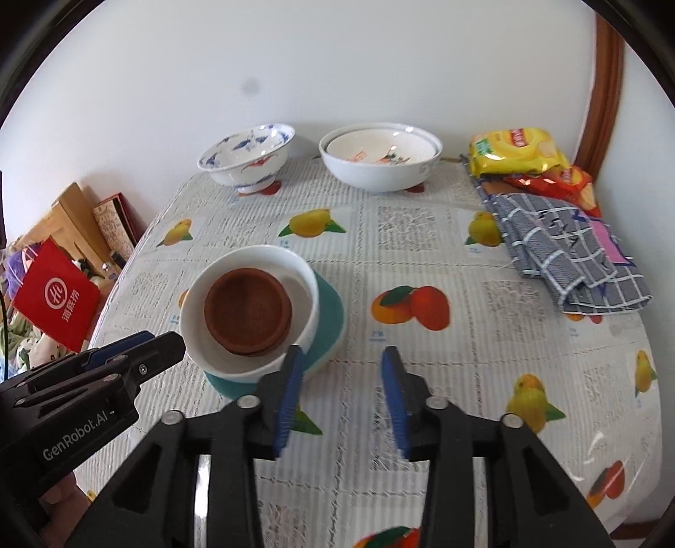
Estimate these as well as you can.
(1) Now find how far the spot at column 517, row 370 is from the spot at column 190, row 348. Report lengths in centimeters. No need to be exact.
Solution: roughly 30 cm
(2) Where along the depth axis is the spot at column 202, row 303, counting from the camera in centimeters? No need to be exact.
Solution: roughly 20 cm
(3) Depth to the spot at column 364, row 400, please. Report lengths in centimeters. No need to be exact.
Solution: roughly 21 cm
(4) how far away is the spot at column 174, row 400 from the camera in this shot
Report lengths in centimeters. No need to be exact.
Solution: roughly 22 cm
(5) Determine whether the spot at column 227, row 423 is positioned farther from the camera than the spot at column 190, row 348. Return a boolean.
Solution: false
(6) What is the depth value of the spot at column 251, row 439 in centimeters? No need to be exact.
Solution: roughly 6 cm
(7) Is the spot at column 517, row 370 less than 10 cm from the camera? Return a boolean.
Solution: false
(8) How long would a straight line from the spot at column 227, row 423 to the spot at column 174, row 400 be in centimeters? No need to be exact.
Solution: roughly 22 cm
